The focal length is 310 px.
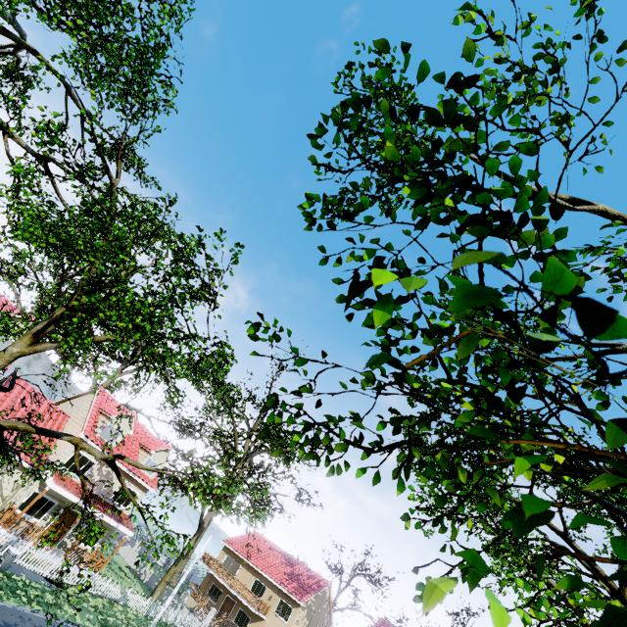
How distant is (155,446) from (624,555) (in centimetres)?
3231

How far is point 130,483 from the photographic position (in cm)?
2569

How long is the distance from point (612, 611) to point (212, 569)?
48936 mm

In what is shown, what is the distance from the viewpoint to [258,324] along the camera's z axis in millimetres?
3168

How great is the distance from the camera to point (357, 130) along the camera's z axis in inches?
102

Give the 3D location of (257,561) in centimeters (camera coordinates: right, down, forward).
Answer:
(-698, 3077, 3884)

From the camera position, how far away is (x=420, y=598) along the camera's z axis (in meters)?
3.71

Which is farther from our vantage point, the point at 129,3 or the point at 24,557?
the point at 24,557

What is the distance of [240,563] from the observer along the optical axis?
39.4m

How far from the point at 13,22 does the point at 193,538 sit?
139ft

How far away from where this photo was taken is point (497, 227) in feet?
5.80

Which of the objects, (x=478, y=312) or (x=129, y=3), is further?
(x=129, y=3)

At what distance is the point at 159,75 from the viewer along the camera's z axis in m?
7.77

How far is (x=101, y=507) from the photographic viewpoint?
74.5ft

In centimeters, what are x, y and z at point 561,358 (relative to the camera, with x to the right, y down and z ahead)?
(995, 179, 1255)

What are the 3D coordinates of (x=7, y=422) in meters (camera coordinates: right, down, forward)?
(-6.85, 2.44, 7.02)

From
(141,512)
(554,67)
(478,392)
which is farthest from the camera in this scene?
(141,512)

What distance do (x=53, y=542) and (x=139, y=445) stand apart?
25.6ft

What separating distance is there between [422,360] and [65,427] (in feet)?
104

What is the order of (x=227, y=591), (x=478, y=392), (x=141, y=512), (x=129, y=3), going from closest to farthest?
(x=478, y=392), (x=141, y=512), (x=129, y=3), (x=227, y=591)

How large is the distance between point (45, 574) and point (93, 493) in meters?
5.26

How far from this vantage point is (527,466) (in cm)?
88

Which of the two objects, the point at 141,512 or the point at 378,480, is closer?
the point at 378,480
